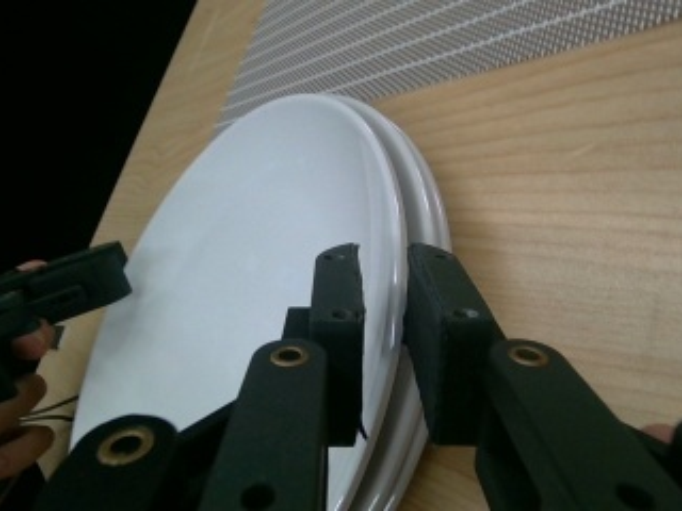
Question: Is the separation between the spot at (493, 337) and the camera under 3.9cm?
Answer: No.

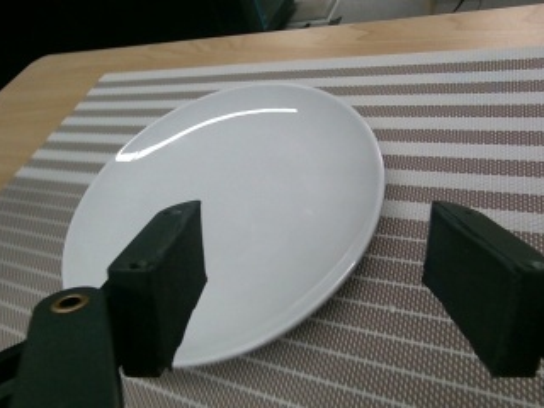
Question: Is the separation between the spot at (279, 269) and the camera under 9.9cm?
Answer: No.

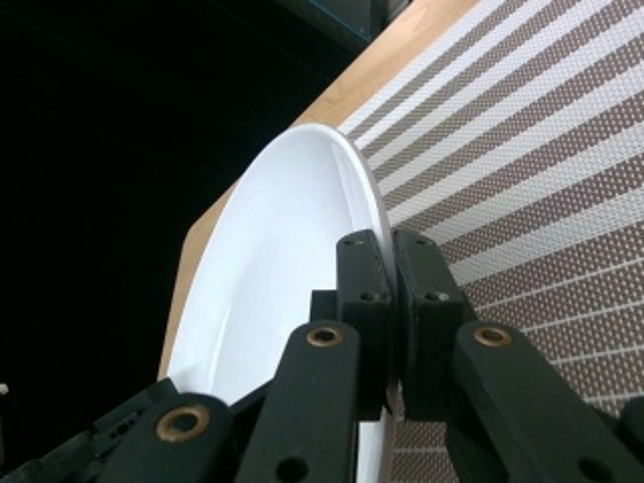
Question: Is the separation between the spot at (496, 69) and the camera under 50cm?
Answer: Yes.

